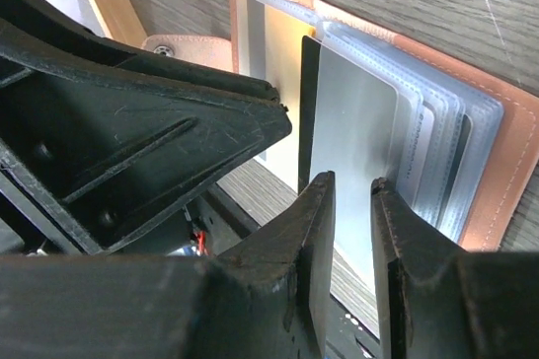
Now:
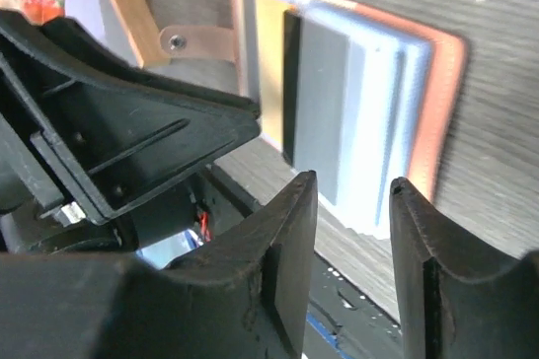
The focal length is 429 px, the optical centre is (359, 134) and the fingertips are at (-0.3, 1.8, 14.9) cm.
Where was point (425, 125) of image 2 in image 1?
[489, 197]
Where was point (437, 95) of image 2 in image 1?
[509, 167]
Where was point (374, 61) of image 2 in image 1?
[419, 113]
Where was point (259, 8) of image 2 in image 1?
[268, 23]
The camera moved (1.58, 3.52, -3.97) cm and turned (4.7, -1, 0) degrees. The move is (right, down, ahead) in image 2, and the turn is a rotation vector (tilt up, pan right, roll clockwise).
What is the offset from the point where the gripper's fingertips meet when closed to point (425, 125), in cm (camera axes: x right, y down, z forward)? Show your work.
Same point in image 1: (489, 197)
Lens distortion: small
Corrected for the turn = (489, 197) rotated by (-4.7, 1, 0) degrees = (499, 234)
Shift in y = 234 - 125 = 109 px
Pixels from centre = 234 - 134 = 100 px
Depth = (focal length * move down - pixels from centre * move ahead) / shift = (429 * 3.52 - 100 * (-3.97)) / 109 = (1510.08 - (-397)) / 109 = 1907.08 / 109 = 17.5 cm
Right of the camera = (x - centre x) * depth / focal length = (425 - 359) * 17.5 / 429 = 2.7 cm
Down from the camera = (y - centre y) * depth / focal length = (125 - 134) * 17.5 / 429 = -0.4 cm
Offset = (right, down, depth) - fingertips = (2.7, -0.4, 17.5) - (-0.3, 1.8, 14.9) = (3.0, -2.2, 2.6) cm
Is that point where the fingertips would close? no
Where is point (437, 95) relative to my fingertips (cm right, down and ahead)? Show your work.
Same point in image 1: (509, 167)
Lens distortion: small
Corrected for the turn = (509, 167) rotated by (-4.7, 1, 0) degrees = (519, 203)
Shift in y = 203 - 95 = 108 px
Pixels from centre = 203 - 134 = 69 px
Depth = (focal length * move down - pixels from centre * move ahead) / shift = (429 * 3.52 - 69 * (-3.97)) / 108 = (1510.08 - (-273.93)) / 108 = 1784.01 / 108 = 16.5 cm
Right of the camera = (x - centre x) * depth / focal length = (437 - 359) * 16.5 / 429 = 3.0 cm
Down from the camera = (y - centre y) * depth / focal length = (95 - 134) * 16.5 / 429 = -1.5 cm
Offset = (right, down, depth) - fingertips = (3.0, -1.5, 16.5) - (-0.3, 1.8, 14.9) = (3.3, -3.3, 1.6) cm
Is that point where the fingertips would close? no
